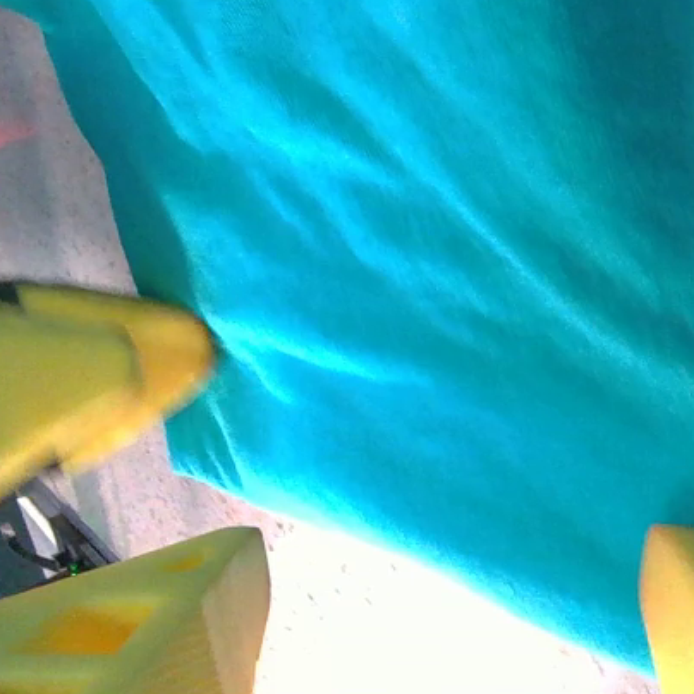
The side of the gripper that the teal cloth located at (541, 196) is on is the right.
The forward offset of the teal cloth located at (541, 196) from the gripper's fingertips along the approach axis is 0.03 m.
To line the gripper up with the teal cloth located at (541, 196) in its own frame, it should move 0.01 m right and 0.04 m up.
